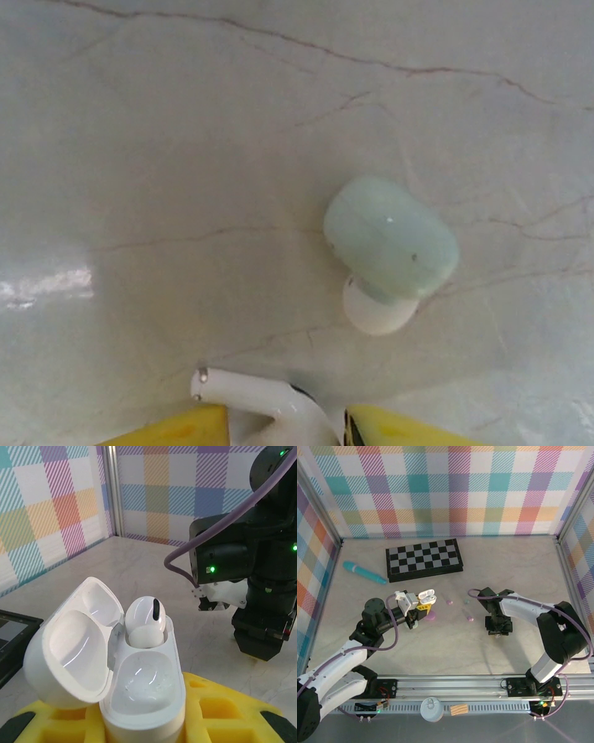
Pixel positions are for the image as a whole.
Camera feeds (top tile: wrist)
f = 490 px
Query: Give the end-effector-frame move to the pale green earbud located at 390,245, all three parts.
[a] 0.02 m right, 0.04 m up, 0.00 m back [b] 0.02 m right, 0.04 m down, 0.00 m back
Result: a
